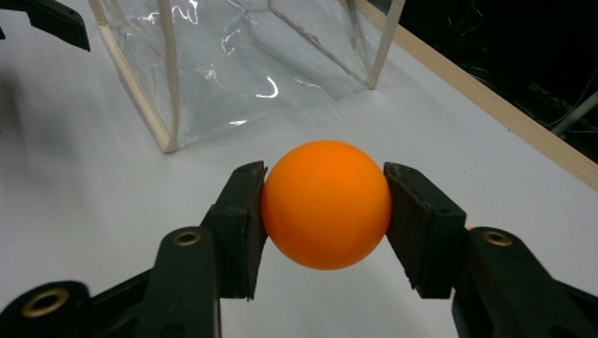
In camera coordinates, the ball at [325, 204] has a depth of 7 cm.
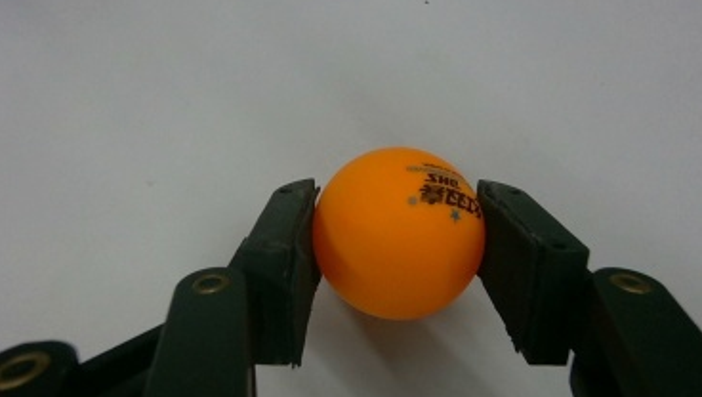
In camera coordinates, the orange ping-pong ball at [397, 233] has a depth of 8 cm.
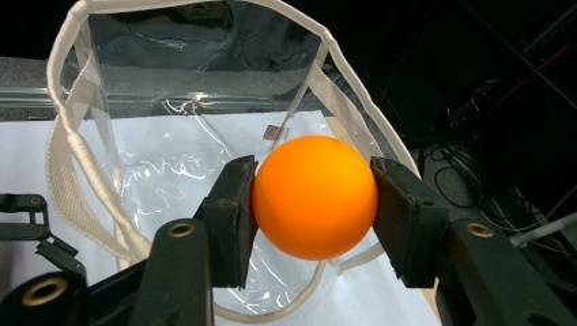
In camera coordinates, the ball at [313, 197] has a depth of 8 cm.
